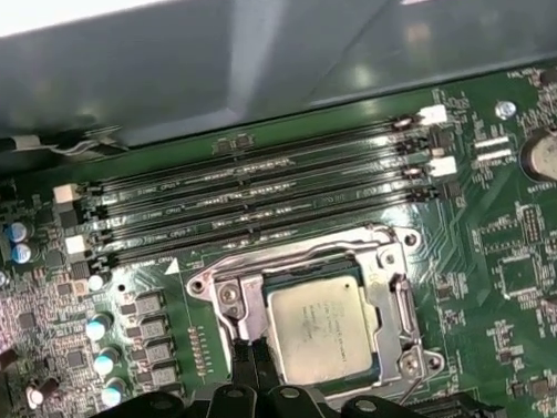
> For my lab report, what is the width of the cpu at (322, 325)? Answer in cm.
~4 centimeters.
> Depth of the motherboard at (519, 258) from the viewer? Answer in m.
~0.20 meters.
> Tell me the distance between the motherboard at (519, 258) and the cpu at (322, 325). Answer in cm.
~10 centimeters.
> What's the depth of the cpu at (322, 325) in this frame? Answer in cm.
~19 centimeters.
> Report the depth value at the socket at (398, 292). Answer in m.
~0.19 meters.
